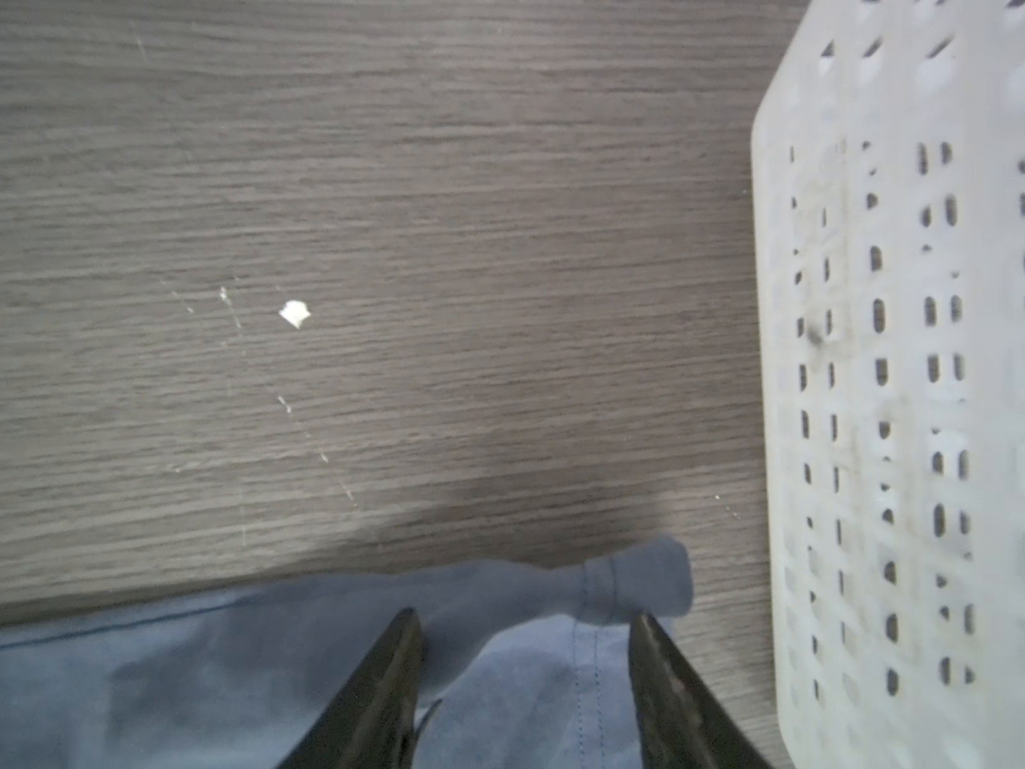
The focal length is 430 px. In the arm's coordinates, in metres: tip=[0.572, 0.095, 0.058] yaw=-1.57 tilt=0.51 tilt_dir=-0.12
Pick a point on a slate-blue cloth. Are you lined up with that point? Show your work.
Slate-blue cloth: pixel (191, 682)
Spot straight below the gripper: (520, 575)
Offset right in the image ≈ -0.089 m
Offset up in the image ≈ -0.024 m
Image right, in the arm's axes = (cos(yaw), sin(yaw)) = (cos(-1.57), sin(-1.57)) = (0.001, -1.000)
Image up, in the arm's axes = (-sin(yaw), cos(yaw)) = (1.000, 0.001)
Move = offset right · image right + offset up · image up = -0.089 · (0.001, -1.000) + (-0.024) · (1.000, 0.001) = (-0.024, 0.089) m
New position = tip + move = (0.572, 0.095) + (-0.024, 0.089) = (0.548, 0.184) m
Distance to move = √((-0.024)² + 0.089²) = 0.092 m
Lined up (within 0.02 m)? 0.092 ≥ 0.02, so no
